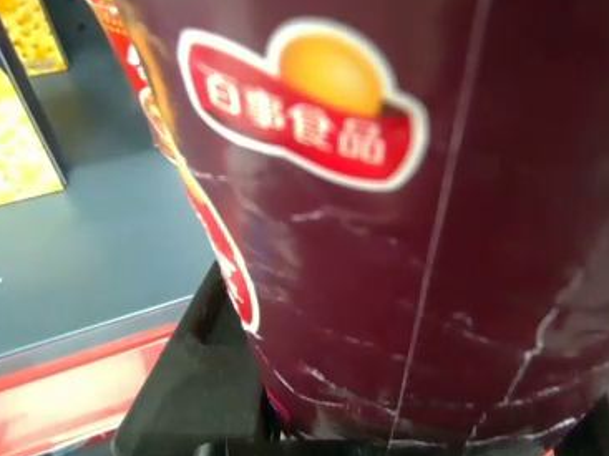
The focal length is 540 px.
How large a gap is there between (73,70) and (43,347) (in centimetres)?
23.8

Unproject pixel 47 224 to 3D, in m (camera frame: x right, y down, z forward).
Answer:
(-0.137, -0.002, 0.305)

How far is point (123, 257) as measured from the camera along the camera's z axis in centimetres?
28.7

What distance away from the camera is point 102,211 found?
310mm

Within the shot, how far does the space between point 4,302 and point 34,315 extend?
18mm

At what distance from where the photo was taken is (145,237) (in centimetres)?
29.6

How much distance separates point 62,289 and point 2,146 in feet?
0.267

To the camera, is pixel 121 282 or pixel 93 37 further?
pixel 93 37

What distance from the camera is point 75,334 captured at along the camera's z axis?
256 millimetres

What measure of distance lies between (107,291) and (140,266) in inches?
0.77

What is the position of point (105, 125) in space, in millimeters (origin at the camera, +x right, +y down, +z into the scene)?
(-128, -67, 364)

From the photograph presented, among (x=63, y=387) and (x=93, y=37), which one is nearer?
(x=63, y=387)

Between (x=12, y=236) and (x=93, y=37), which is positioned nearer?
(x=12, y=236)

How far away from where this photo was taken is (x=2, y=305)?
270 mm

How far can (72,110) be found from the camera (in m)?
0.377

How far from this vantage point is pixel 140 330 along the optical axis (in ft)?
0.860

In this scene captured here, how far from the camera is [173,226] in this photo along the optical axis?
0.300 metres
